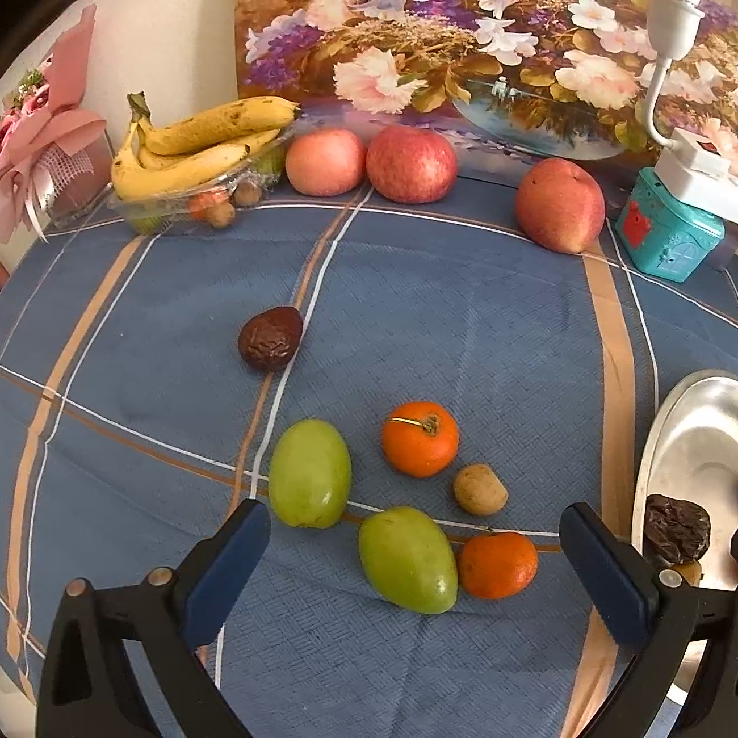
Measured in real life, the longer item of the small brown longan and the dark dried date is the dark dried date.
The small brown longan lies, in relation to the dark dried date, on the right side of it in the image.
The green fruit near (406, 560), compared to the dark dried date, appears on the right side in the image.
For the tangerine near (497, 565) to end up where the dark dried date near (270, 338) is, the camera-frame move is 11.0 cm left, 10.1 cm up and 4.2 cm forward.
